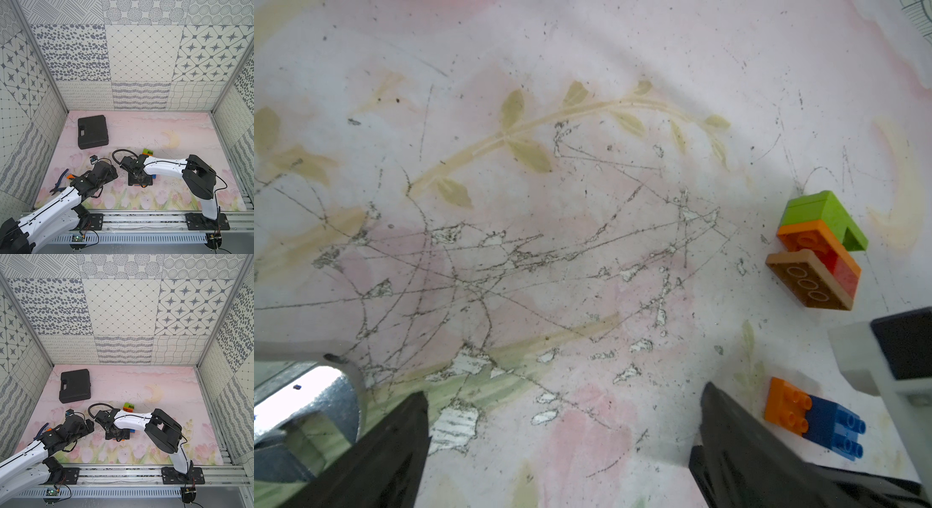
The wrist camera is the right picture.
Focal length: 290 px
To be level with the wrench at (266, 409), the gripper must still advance 7 millimetres.
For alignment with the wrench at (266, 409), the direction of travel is left.
